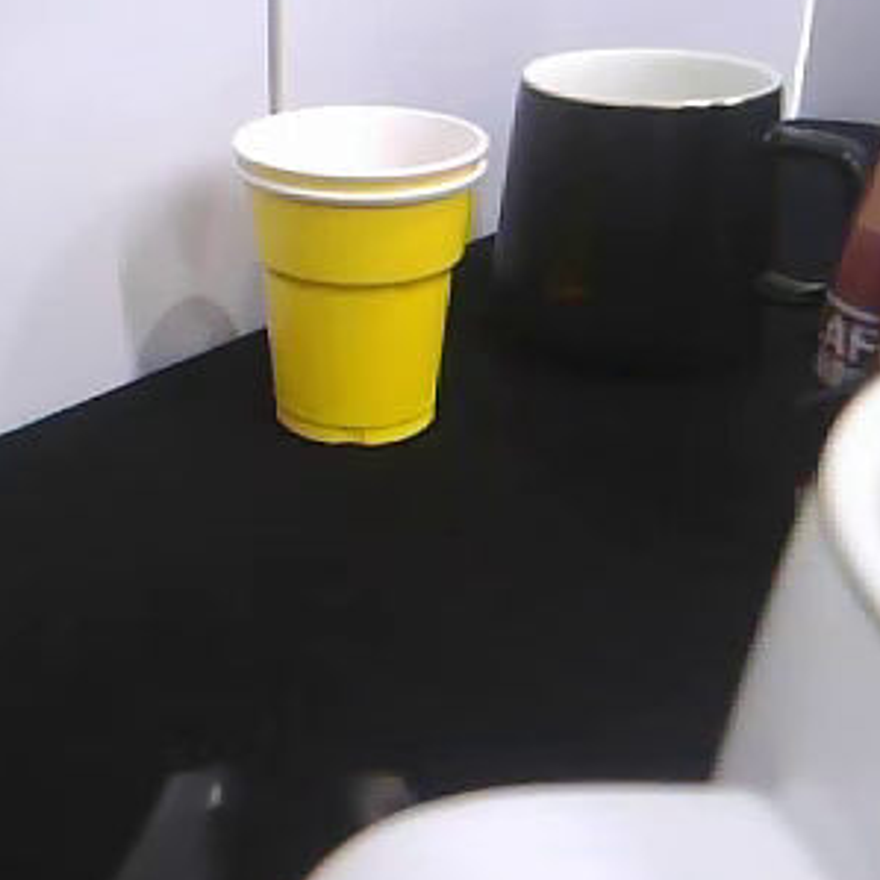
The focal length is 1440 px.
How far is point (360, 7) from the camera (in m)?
0.495
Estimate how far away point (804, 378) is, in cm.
45.8
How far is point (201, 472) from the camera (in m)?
0.406
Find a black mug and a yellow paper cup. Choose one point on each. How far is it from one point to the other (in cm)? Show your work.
Black mug: at (637, 245), depth ≈ 44.6 cm
Yellow paper cup: at (360, 186), depth ≈ 37.9 cm
Gap across the image ≈ 9.0 cm
Depth gap = 44.6 − 37.9 = 6.7 cm
Straight-line distance = √(gap across the image² + depth gap²) = √(9.0² + 6.7²) = 11.2 cm
